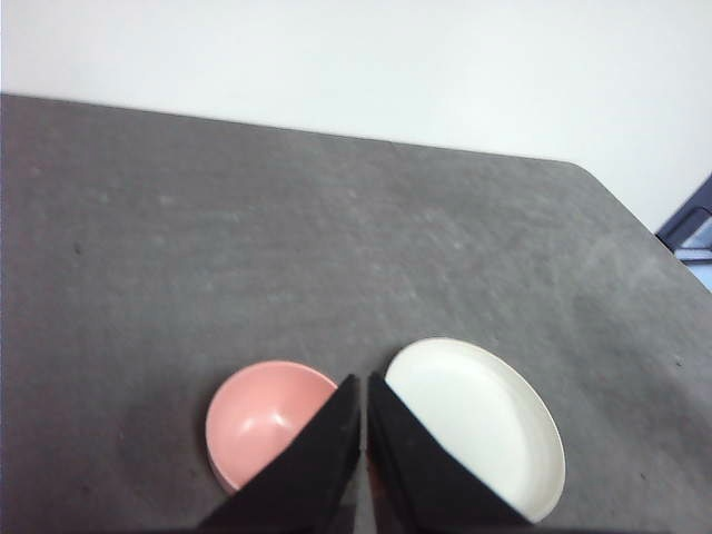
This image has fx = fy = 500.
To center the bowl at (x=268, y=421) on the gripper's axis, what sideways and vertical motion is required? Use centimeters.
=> Left by 8.5 centimeters; down by 21.0 centimeters.
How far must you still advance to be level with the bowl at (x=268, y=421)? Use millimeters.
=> 262 millimeters.
